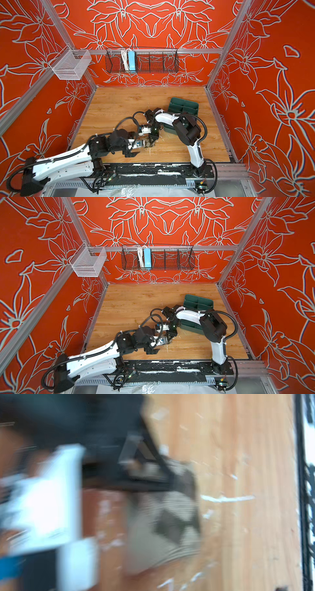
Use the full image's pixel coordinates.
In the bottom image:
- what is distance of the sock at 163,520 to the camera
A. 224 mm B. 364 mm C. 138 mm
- A
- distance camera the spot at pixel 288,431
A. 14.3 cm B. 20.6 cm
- B
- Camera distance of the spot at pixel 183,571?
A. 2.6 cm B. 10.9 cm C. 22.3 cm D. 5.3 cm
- C
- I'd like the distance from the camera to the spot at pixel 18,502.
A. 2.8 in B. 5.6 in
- B
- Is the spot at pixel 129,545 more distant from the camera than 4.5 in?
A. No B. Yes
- B
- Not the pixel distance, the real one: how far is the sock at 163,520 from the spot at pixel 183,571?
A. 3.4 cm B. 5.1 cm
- B
